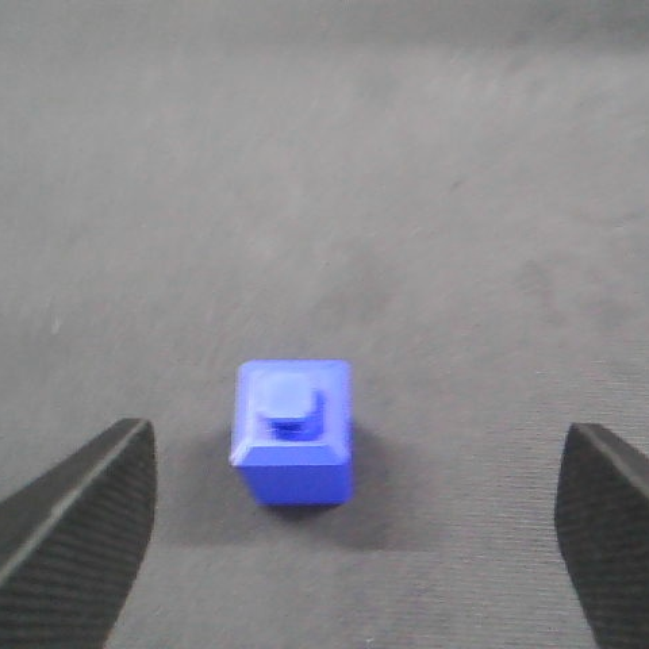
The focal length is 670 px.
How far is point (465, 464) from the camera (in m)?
0.34
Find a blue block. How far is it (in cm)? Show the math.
Pixel: (292, 404)
Edge pixels: (233, 432), (350, 432)
Size in pixels = 350 − 233 = 117 px
Real size ≈ 4.8 cm
Depth = focal length × real size ÷ size in pixels = 670 × 4.8 ÷ 117 = 27.5 cm
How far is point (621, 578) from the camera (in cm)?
9.9
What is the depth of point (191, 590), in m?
0.31
